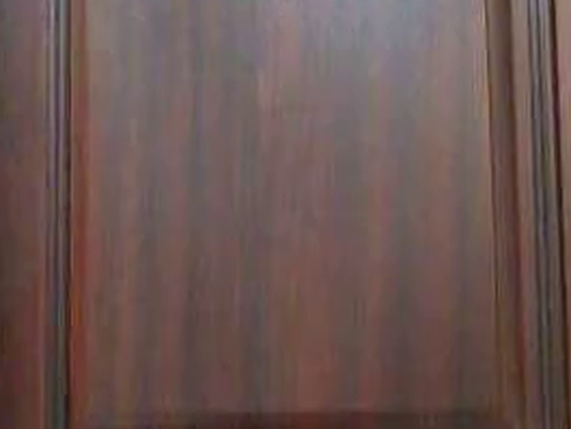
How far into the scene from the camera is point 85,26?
655 millimetres

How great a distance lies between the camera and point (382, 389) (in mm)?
515

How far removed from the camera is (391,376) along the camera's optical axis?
51.4 centimetres

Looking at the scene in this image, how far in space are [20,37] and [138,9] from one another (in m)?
0.135

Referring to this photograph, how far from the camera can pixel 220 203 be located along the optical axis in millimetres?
582

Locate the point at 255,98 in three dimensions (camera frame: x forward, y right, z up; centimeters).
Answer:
(58.0, -2.5, 7.0)

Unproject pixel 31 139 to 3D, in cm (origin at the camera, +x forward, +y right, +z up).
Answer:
(66.6, -24.1, 5.3)

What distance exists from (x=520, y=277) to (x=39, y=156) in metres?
0.436

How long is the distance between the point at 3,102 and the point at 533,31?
483 millimetres

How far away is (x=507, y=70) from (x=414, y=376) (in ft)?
0.575

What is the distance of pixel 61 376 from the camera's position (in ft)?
2.046

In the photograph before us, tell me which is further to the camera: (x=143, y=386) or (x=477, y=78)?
(x=143, y=386)

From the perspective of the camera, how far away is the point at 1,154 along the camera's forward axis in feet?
2.225

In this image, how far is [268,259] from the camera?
56.0 centimetres

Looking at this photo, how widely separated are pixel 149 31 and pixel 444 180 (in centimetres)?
27.9

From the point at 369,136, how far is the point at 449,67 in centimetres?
6.8

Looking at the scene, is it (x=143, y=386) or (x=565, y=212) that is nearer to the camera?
(x=565, y=212)

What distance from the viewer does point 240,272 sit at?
0.568 meters

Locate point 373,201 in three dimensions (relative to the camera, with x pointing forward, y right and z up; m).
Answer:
(0.533, 0.066, 0.007)

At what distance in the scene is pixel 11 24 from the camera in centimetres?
69.0
